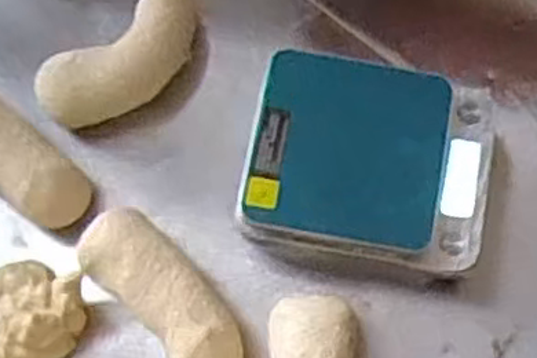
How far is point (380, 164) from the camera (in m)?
0.438
